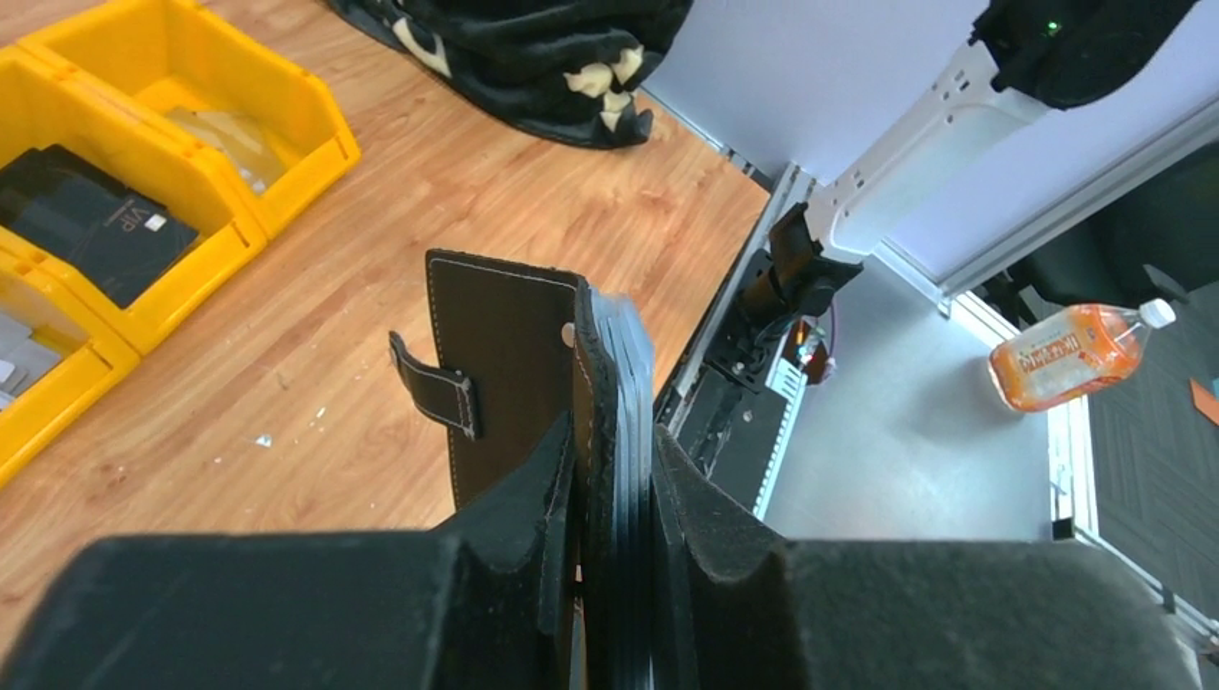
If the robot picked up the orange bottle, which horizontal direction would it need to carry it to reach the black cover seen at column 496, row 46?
left

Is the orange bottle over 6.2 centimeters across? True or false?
true

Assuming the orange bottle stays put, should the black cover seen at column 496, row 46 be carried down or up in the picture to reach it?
down

